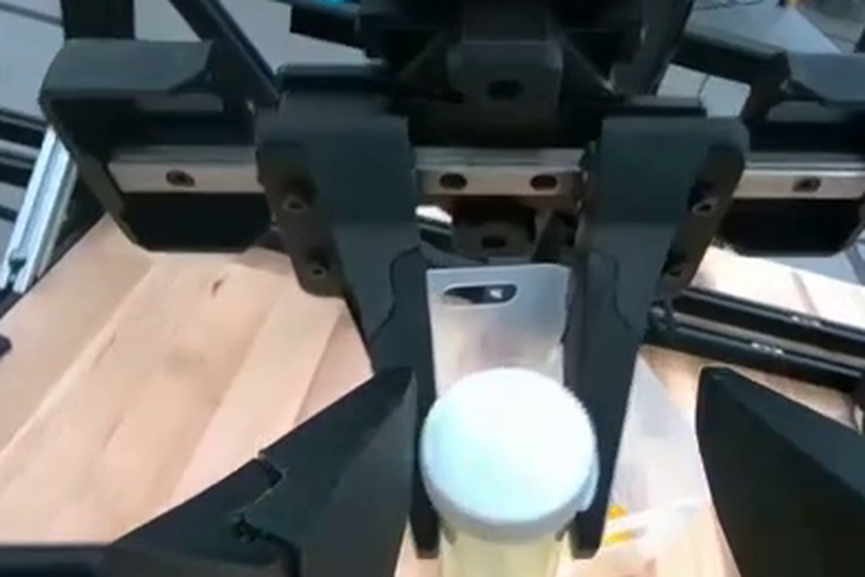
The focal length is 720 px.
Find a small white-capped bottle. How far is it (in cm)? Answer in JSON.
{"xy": [506, 440], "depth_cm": 10.8}
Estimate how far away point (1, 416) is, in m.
0.395
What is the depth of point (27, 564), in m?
0.034
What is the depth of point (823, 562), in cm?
7.3
